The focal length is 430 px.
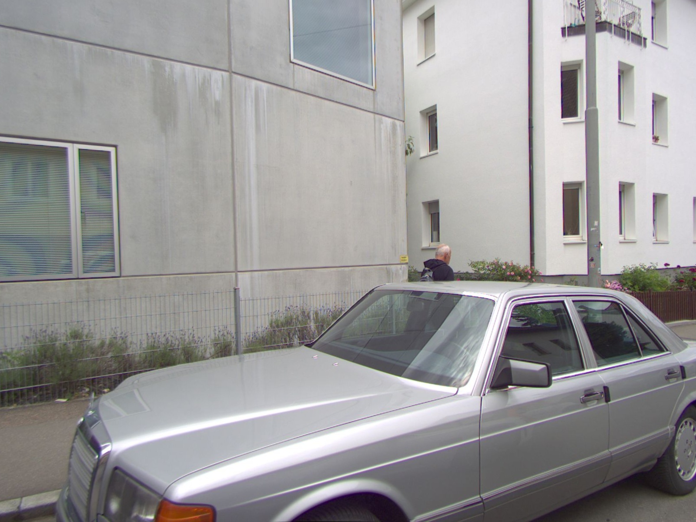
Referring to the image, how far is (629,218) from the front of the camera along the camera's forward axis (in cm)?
1269

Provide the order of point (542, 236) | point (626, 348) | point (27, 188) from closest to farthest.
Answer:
1. point (626, 348)
2. point (542, 236)
3. point (27, 188)

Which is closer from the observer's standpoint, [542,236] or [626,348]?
[626,348]

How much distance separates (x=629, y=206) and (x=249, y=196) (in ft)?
37.3

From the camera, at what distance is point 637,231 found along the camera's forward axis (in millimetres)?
12813

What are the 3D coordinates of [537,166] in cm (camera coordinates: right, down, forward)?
(504, -243, 1169)

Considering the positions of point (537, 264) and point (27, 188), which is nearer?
point (537, 264)

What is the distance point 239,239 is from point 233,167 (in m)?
1.06

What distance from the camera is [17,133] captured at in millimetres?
4962

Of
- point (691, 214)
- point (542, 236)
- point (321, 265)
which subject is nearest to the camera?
point (321, 265)

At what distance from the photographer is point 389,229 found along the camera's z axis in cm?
888

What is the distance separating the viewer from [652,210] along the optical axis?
51.1 feet

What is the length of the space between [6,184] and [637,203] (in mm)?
21569

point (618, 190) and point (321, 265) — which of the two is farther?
point (618, 190)

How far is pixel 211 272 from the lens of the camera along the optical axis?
6279mm

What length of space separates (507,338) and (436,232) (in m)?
11.1

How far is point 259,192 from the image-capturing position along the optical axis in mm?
6723

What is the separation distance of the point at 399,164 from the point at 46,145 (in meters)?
6.29

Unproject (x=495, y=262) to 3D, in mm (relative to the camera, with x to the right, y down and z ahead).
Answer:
(4358, 25, 12884)

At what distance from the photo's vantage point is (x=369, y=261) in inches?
334

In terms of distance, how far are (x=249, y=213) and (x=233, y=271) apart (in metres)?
0.91

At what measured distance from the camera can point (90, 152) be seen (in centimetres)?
545

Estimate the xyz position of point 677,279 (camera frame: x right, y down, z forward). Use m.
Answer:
(9.86, 0.53, 13.31)
